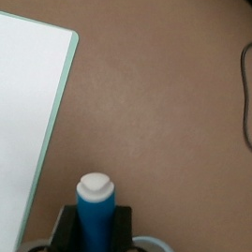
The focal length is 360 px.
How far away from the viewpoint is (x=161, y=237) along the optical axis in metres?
0.41

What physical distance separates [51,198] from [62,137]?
68 millimetres

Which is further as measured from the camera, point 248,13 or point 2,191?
point 248,13

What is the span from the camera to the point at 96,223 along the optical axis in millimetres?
146

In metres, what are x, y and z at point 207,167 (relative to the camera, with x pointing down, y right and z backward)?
(0.046, 0.092, -0.417)

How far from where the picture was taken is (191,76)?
42.1 centimetres

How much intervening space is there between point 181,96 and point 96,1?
0.493 feet

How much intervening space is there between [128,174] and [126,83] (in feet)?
0.34

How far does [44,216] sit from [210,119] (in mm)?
216

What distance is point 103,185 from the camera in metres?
0.14

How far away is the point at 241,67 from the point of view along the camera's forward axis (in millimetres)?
425

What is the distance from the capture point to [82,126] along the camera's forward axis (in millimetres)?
412

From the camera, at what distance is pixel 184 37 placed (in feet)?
1.39

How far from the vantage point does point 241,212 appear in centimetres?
41.6

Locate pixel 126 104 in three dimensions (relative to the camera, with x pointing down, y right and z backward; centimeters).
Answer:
(-2.5, 0.1, -41.6)
